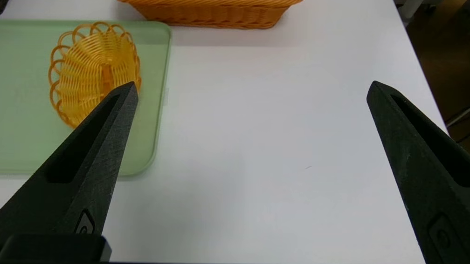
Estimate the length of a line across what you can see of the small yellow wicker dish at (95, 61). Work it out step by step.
Real size ≈ 12.6 cm
Opposite edges: (50, 90), (134, 44)
Size in pixels = √((134 − 50)² + (90 − 44)²) = 96 px
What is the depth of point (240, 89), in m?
0.453
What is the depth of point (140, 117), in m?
0.424
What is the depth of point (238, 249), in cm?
33.9
